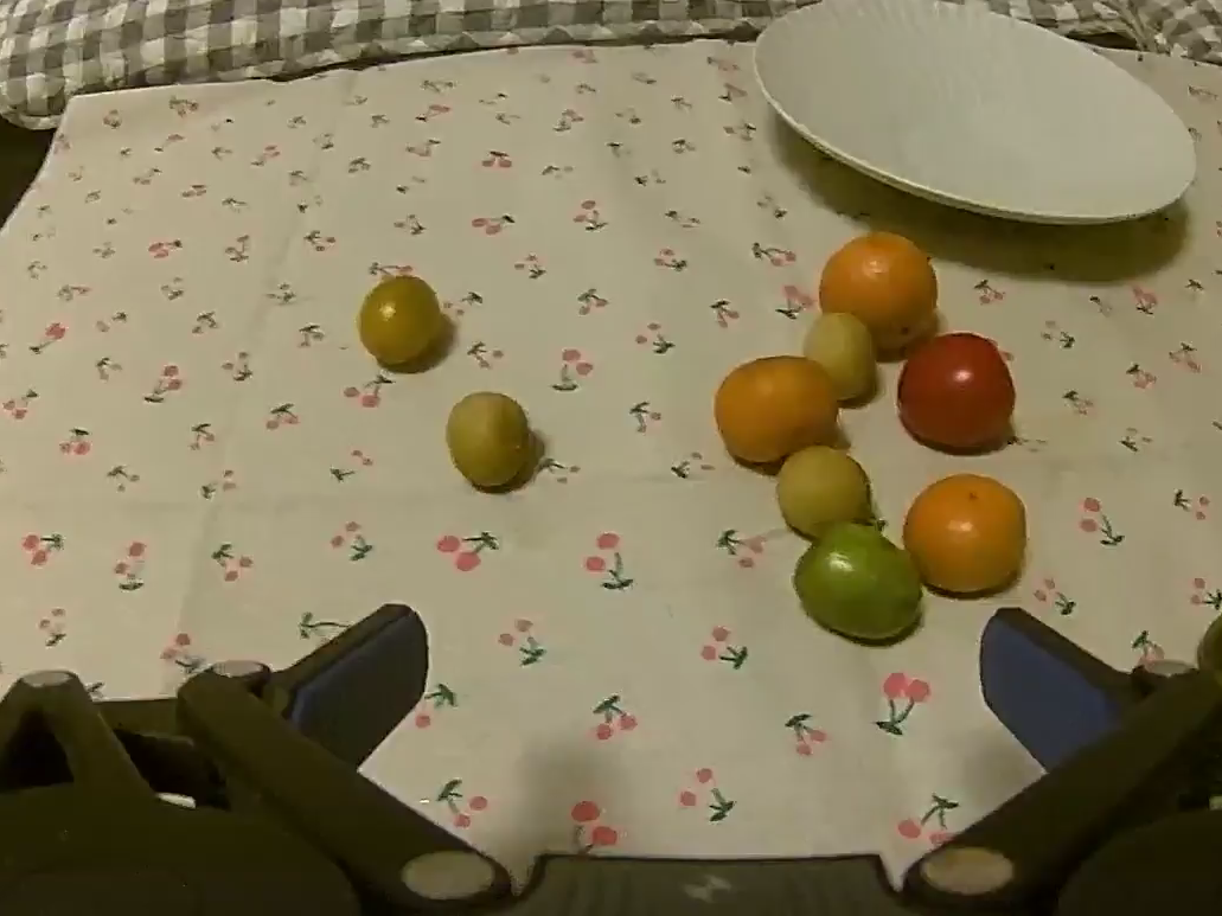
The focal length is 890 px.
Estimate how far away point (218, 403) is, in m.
0.271
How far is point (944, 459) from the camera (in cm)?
27.2
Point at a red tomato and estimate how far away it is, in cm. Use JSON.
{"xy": [958, 389], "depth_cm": 26.1}
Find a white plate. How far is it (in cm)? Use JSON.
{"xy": [985, 111], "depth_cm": 42.0}
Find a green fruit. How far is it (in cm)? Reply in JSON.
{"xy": [859, 587], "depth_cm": 21.7}
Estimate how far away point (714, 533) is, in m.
0.248
